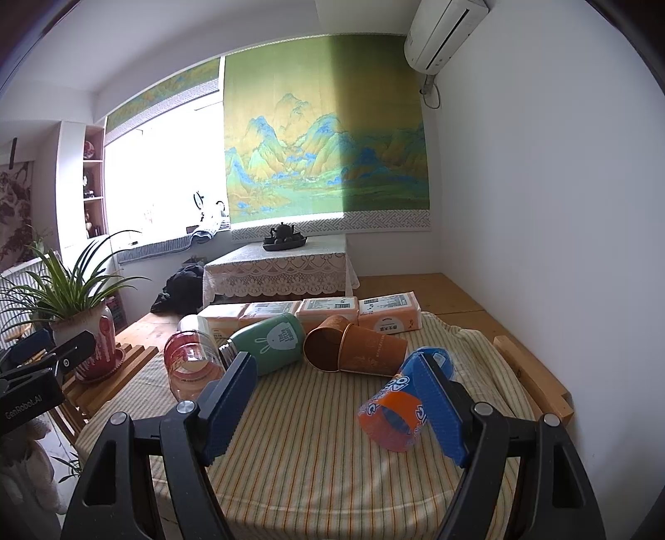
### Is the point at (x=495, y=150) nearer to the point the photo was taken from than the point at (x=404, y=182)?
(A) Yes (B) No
(A) Yes

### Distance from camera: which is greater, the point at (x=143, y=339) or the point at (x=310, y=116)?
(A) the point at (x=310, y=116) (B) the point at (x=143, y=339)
(A) the point at (x=310, y=116)

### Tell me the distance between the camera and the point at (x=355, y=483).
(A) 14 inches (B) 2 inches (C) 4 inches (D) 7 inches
(D) 7 inches

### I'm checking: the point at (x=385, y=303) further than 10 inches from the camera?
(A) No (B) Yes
(B) Yes

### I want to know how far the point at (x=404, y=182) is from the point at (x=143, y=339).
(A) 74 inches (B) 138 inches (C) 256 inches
(A) 74 inches

